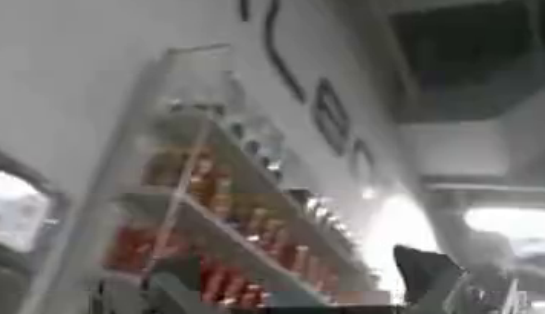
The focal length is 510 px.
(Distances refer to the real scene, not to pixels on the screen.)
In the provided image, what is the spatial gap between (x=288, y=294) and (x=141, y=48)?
1431 millimetres

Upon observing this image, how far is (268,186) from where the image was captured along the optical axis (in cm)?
238.2

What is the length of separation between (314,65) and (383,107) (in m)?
1.491

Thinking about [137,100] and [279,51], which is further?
[279,51]

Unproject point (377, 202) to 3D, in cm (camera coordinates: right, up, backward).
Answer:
(98.1, -42.6, -474.6)

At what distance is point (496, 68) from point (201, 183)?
3.948 metres

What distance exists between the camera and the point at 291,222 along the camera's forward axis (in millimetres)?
2685

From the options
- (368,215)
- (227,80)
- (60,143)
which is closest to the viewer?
(60,143)

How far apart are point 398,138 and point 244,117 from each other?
2.892 metres

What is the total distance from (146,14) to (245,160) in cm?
75.6

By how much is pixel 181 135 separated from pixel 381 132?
3.057m

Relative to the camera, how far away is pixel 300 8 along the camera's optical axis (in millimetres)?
3348

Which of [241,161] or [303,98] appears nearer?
[241,161]

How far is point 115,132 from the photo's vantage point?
2061 millimetres

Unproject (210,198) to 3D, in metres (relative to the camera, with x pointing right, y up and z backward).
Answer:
(-0.250, -0.166, -2.068)

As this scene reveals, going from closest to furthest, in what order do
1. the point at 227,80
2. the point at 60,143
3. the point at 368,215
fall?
the point at 60,143, the point at 227,80, the point at 368,215

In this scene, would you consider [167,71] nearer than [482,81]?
Yes

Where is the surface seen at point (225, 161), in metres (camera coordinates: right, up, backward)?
(-0.205, -0.019, -2.242)

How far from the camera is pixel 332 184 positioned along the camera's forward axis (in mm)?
3863

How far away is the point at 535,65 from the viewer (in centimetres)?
475.8

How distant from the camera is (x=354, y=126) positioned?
420.3cm

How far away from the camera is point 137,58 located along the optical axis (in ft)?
7.009

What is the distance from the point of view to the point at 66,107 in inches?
73.37
